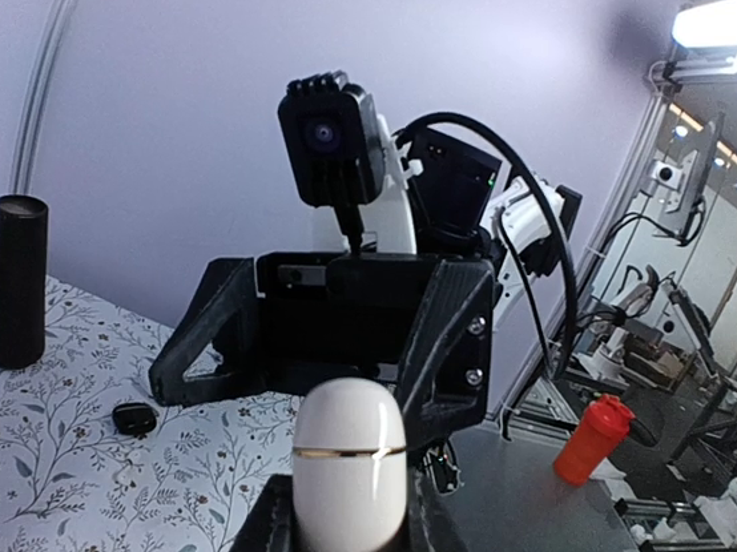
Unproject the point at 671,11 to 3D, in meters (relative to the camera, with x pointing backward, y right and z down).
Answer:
(-0.602, 0.559, -0.474)

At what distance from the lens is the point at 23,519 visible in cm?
29.8

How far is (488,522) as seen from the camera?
0.57 meters

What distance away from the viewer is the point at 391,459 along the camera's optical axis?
7.6cm

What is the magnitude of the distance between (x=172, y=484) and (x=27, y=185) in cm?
62.4

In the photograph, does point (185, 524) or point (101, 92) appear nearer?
point (185, 524)

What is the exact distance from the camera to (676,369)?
3670mm

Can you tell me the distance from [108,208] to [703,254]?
4.79 metres

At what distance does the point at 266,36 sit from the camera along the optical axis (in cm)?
61.8

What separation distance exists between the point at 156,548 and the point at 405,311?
0.37m

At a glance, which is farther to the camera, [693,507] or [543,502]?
[693,507]

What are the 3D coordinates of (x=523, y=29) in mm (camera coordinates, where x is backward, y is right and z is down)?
(-622, 251, -389)

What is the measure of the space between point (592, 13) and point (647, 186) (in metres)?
0.32

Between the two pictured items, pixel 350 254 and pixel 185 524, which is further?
pixel 185 524

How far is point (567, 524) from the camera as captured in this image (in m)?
0.61

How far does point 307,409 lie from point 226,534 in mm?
431

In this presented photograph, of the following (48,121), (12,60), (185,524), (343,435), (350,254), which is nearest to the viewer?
(343,435)

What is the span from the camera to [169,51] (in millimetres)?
617

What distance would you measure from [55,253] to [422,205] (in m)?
0.78

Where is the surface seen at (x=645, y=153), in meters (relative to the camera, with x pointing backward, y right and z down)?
(-0.679, 0.491, -0.211)

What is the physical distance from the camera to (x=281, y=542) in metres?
0.07

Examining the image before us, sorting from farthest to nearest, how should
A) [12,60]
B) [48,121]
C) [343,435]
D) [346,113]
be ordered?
[48,121] → [12,60] → [346,113] → [343,435]

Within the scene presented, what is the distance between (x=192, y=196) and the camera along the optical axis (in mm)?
697
